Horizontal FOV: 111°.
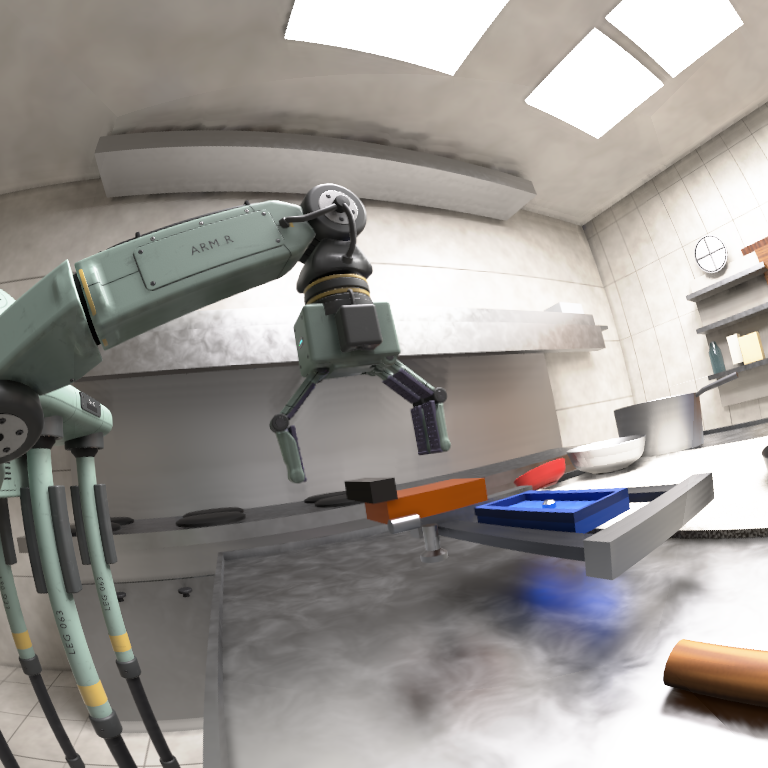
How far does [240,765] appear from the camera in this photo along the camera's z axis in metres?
0.17

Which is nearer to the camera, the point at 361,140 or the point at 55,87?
the point at 55,87

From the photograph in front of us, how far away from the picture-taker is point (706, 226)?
8.210ft

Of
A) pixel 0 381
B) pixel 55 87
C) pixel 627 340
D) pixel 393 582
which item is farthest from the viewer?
pixel 627 340

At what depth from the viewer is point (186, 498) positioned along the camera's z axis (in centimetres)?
182.6

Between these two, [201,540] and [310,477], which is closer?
[201,540]

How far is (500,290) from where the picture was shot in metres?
3.07

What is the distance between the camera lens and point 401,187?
265.5cm

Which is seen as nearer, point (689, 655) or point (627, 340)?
point (689, 655)

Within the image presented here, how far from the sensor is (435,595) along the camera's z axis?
0.49m

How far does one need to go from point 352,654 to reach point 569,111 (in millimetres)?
3129

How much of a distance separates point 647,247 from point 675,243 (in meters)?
0.33

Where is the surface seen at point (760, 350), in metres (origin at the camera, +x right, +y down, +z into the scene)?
(2.866, -0.255, 2.029)

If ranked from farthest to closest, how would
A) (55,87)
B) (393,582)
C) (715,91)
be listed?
(715,91) > (55,87) > (393,582)

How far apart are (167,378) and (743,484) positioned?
91.69 inches

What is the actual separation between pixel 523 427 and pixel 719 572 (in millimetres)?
2545

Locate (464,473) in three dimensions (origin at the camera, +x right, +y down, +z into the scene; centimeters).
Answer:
(45.3, 50.4, 215.5)

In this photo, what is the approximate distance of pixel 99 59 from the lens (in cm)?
116.6

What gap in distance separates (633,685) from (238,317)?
5.766 feet

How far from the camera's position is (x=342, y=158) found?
2.25 meters

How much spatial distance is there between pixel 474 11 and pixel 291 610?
2484 millimetres

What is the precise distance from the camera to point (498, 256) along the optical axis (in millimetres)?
3166

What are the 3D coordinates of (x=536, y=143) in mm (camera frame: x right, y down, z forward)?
(1187, -1872, 2523)
